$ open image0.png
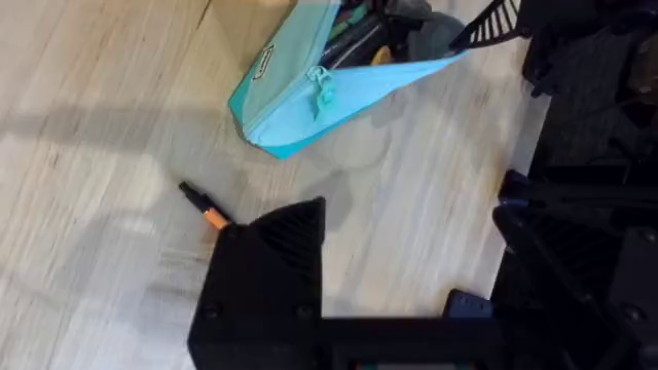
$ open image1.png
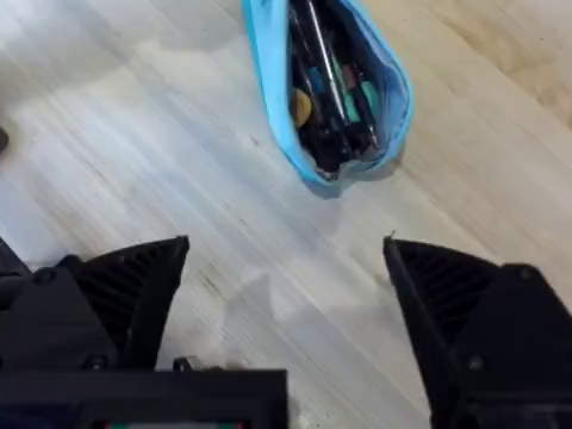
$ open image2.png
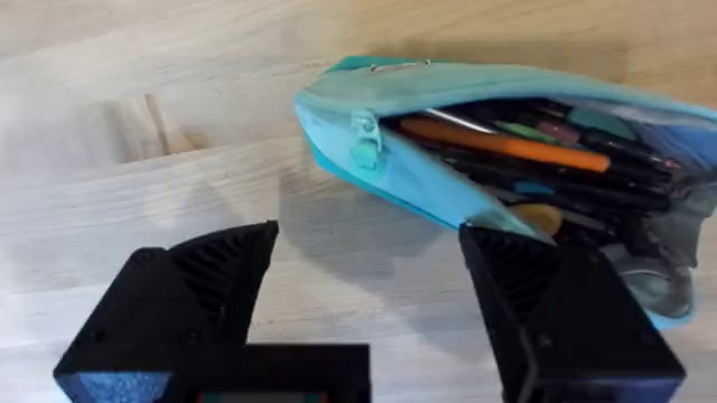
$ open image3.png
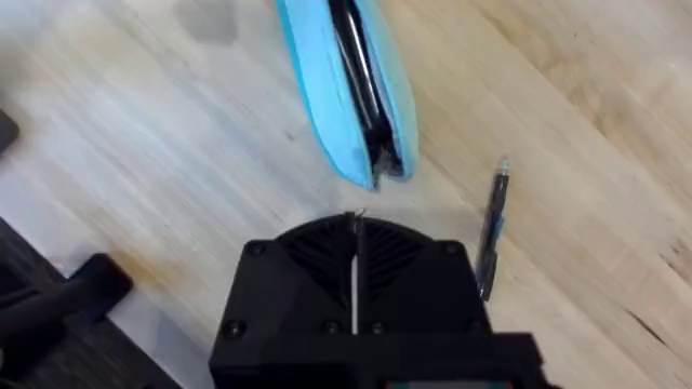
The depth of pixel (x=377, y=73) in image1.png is 35.7 centimetres.
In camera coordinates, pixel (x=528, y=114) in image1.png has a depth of 41.1 centimetres.
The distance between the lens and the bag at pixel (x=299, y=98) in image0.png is 28.6 centimetres.
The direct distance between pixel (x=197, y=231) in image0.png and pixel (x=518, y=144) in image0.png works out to 43.1 centimetres.
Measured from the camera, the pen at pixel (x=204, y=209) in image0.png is 33.6 centimetres away.
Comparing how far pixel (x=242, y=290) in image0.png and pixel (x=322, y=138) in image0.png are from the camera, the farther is pixel (x=322, y=138) in image0.png.
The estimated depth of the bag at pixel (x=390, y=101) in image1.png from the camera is 35.0 centimetres.
